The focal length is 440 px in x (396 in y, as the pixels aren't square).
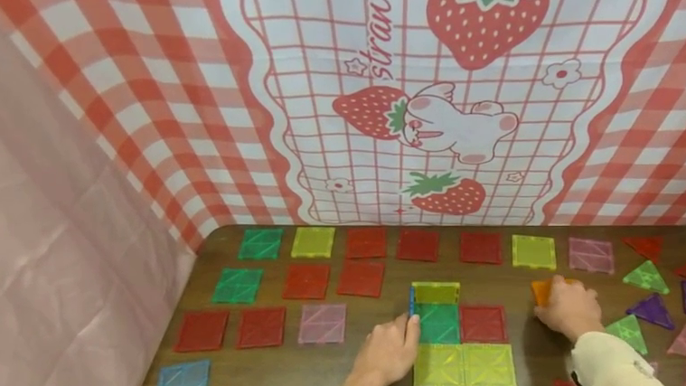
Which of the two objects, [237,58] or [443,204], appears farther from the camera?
[443,204]

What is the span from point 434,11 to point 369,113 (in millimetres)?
184

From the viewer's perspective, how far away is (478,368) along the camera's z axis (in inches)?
24.82

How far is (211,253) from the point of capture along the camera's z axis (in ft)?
2.820

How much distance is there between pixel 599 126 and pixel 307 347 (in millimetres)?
570

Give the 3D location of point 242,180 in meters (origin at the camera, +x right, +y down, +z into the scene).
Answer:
(-0.170, -0.023, 0.784)

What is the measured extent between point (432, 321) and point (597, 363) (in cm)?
27.1

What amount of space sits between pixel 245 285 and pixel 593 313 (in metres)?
0.565

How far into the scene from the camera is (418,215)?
82.1 centimetres

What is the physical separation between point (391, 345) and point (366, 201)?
305 millimetres

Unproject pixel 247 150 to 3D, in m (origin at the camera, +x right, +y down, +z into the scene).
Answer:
(-0.147, -0.073, 0.709)

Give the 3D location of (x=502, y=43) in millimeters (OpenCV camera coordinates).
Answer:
(178, -184, 478)

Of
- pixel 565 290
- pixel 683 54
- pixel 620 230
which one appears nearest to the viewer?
pixel 683 54

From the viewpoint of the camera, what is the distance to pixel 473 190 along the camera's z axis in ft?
2.392

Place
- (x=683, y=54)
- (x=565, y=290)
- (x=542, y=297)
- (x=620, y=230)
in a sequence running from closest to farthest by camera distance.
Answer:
(x=683, y=54) → (x=565, y=290) → (x=542, y=297) → (x=620, y=230)

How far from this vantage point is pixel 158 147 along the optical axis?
0.715m

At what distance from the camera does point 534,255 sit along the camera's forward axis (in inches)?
29.75

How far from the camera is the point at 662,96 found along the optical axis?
0.537 meters

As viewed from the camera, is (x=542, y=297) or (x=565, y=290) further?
(x=542, y=297)

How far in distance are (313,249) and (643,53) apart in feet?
2.024

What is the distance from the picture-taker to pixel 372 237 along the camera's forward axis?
2.763ft

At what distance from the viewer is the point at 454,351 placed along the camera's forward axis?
0.652 m

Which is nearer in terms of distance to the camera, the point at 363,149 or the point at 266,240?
the point at 363,149
